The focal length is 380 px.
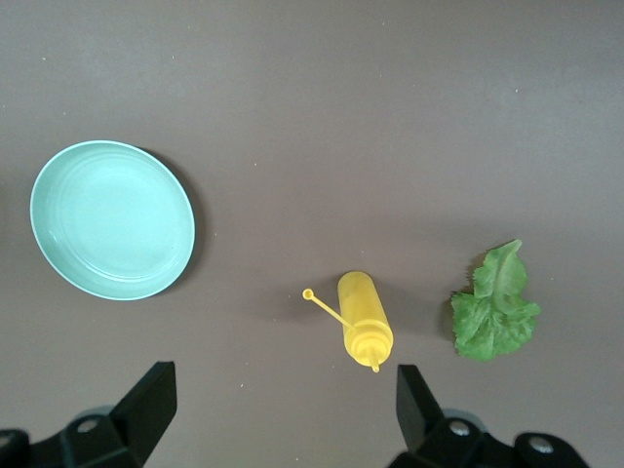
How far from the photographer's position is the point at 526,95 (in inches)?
17.16

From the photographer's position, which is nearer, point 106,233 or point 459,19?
point 459,19

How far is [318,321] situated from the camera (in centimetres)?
51.4

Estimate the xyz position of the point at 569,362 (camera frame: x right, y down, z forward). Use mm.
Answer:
(362, 179, 529)

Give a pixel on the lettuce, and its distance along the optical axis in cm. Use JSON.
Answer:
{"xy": [496, 310], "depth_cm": 49.5}

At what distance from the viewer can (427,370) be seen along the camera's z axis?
534 millimetres

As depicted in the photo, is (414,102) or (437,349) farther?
(437,349)

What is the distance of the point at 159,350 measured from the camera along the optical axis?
52.9cm

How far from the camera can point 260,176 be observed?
464 mm

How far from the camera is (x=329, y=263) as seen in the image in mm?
492

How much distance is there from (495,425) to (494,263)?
0.262 m

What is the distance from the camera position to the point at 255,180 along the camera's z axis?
465 millimetres

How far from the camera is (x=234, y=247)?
48.8 centimetres

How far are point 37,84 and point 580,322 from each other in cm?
75.4

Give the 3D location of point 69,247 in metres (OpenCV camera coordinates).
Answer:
(-0.313, 0.015, 0.479)

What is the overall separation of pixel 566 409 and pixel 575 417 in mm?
20

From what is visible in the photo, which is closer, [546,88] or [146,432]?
[146,432]

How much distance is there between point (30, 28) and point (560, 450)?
0.580 meters
